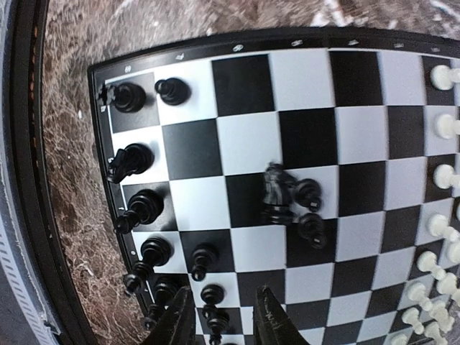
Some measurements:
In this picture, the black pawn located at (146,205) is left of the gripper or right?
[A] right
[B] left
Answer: B
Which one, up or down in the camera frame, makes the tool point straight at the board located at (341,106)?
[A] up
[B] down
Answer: A
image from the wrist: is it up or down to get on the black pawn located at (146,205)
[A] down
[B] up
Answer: B
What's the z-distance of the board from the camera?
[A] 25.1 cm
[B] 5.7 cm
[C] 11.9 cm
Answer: C
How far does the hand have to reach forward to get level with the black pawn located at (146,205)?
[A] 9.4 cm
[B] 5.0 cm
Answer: B
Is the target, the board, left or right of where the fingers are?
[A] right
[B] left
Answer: A
